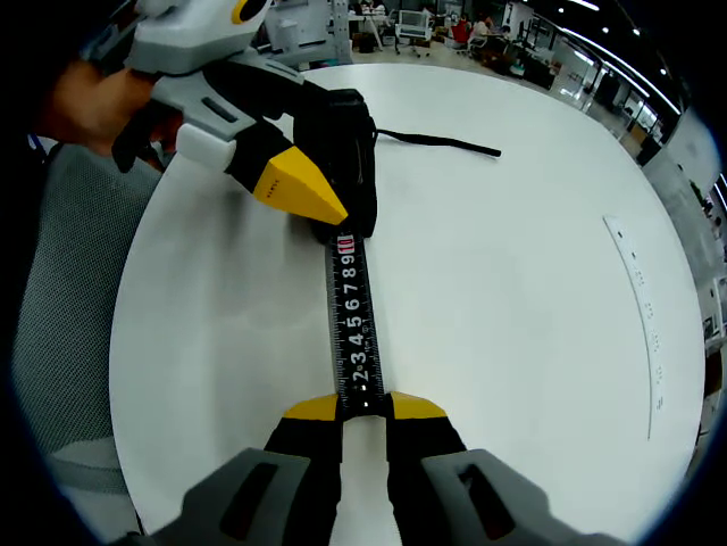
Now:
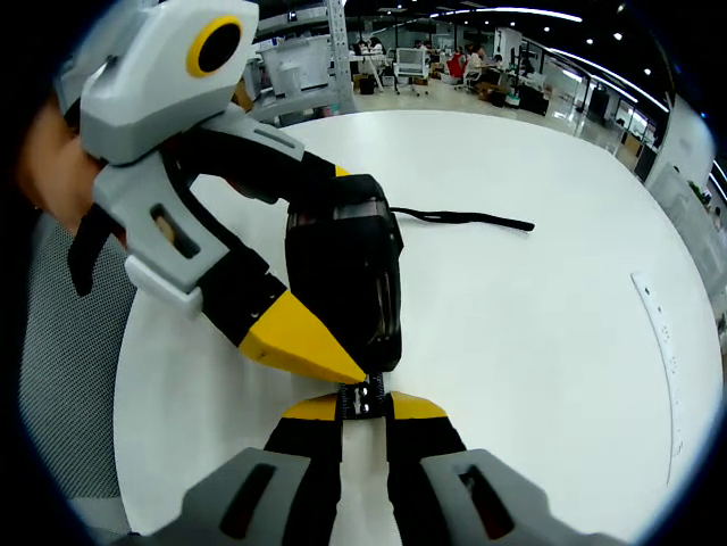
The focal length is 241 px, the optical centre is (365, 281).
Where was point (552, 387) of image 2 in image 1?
[515, 275]
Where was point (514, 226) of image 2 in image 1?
[482, 152]
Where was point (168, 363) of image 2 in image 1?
[173, 260]
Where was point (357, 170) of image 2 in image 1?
hidden
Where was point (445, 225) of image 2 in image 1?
[421, 147]
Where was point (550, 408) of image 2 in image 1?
[514, 293]
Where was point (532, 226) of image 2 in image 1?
[499, 153]
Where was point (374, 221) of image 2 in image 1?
[353, 108]
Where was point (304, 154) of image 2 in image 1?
[304, 81]
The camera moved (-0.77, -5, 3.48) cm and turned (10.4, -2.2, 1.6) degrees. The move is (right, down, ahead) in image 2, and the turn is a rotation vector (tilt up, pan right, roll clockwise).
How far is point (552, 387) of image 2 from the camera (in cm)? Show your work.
In image 1: (515, 275)
Lens distortion: too large to triangulate
Depth ≈ 11.1 cm
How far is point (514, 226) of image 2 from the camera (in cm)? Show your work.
In image 1: (482, 152)
Lens distortion: too large to triangulate
Depth ≈ 18.5 cm
